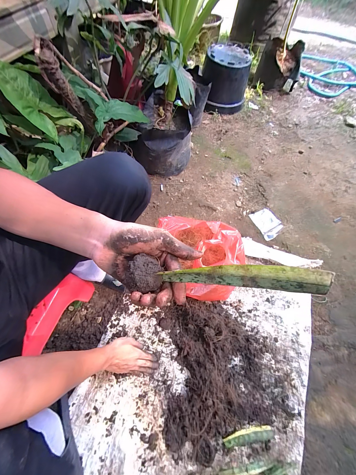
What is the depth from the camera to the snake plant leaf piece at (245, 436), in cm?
53.2
